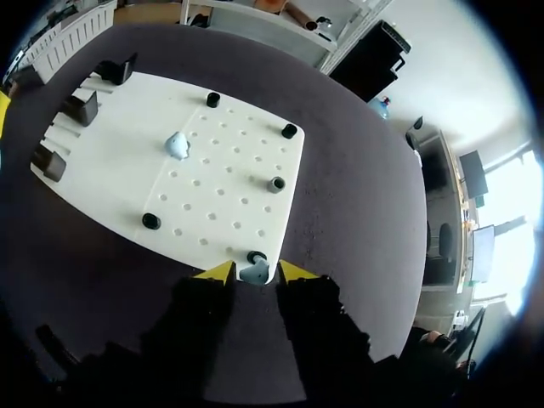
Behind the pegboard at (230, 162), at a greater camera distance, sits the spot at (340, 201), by 4.0 cm.
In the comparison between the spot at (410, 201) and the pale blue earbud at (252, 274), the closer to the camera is the pale blue earbud at (252, 274).
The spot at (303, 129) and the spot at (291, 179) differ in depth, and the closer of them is the spot at (291, 179).
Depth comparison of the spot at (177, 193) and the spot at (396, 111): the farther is the spot at (396, 111).
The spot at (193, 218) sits 12.6 cm from the camera.
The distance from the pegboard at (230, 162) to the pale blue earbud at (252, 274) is 9.0 cm.
